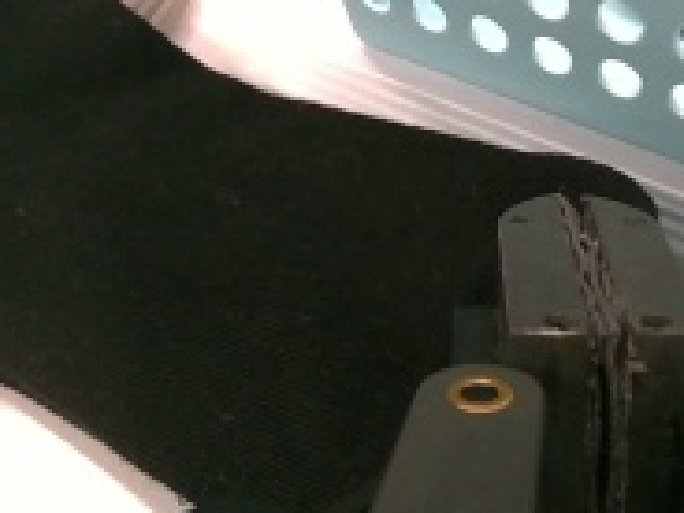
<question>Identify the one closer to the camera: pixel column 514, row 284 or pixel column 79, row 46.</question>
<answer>pixel column 514, row 284</answer>
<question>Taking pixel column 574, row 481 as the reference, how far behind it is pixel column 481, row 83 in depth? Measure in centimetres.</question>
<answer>roughly 10.2 centimetres</answer>
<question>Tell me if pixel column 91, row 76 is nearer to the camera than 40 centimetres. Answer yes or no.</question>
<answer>yes</answer>
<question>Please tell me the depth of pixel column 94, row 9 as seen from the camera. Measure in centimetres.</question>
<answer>roughly 21.5 centimetres</answer>
